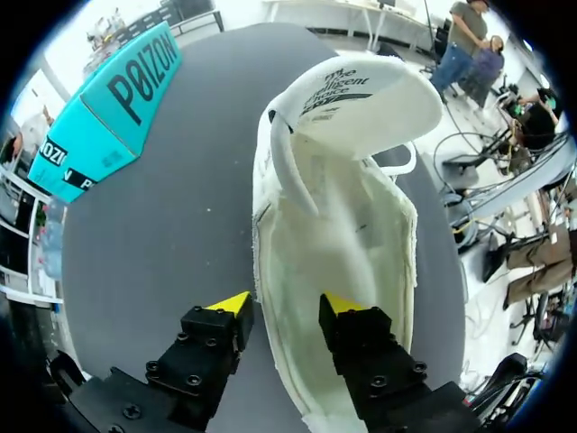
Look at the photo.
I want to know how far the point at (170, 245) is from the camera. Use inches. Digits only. 7.0
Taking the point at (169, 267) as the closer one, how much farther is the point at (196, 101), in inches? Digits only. 3.0
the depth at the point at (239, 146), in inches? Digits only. 8.4
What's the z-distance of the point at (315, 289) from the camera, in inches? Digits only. 6.0
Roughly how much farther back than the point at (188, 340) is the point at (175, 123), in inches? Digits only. 6.8
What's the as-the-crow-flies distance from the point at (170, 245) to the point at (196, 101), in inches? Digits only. 9.6
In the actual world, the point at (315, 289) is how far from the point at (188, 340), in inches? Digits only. 4.4
